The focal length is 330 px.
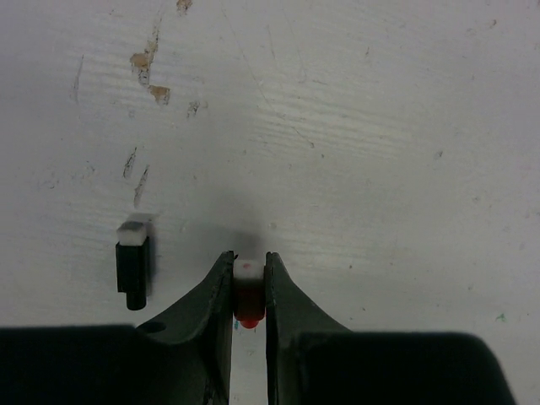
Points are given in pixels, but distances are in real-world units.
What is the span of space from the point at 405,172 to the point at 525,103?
0.229 ft

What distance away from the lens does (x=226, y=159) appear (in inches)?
5.84

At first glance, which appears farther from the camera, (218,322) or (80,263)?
(80,263)

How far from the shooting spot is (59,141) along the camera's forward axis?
5.37 inches

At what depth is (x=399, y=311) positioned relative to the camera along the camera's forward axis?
0.603ft

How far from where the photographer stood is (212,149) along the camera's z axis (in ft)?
0.481

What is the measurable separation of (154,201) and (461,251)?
0.162 meters

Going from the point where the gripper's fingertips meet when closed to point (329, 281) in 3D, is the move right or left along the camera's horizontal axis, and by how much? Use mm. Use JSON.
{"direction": "right", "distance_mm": 37}

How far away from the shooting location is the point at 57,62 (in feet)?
0.423

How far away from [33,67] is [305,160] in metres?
0.117

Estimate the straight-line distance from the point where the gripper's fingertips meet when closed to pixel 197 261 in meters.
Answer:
0.031

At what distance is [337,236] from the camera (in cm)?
16.6

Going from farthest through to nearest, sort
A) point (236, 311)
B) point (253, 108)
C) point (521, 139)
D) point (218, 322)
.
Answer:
point (521, 139), point (253, 108), point (236, 311), point (218, 322)

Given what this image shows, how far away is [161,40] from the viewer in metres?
0.132

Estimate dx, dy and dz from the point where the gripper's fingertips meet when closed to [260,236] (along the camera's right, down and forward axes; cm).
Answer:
(0.1, -0.9, 1.2)

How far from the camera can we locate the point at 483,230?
7.02 inches

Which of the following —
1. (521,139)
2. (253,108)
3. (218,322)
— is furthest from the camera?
(521,139)

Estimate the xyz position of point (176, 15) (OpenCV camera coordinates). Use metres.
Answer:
(-0.040, -0.076, 0.131)

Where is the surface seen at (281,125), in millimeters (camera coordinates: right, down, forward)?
(3, -36, 148)

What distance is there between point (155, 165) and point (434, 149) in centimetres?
13.3

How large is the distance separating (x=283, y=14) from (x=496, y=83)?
0.108 m

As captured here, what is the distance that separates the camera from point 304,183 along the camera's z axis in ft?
0.514

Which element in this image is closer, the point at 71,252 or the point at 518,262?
the point at 71,252

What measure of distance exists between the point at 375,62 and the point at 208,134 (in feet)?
0.266

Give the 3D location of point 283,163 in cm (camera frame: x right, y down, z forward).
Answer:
(0.4, -1.9, 15.3)

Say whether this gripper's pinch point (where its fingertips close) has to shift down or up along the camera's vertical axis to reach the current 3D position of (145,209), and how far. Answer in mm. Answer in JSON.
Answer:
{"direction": "up", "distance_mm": 22}
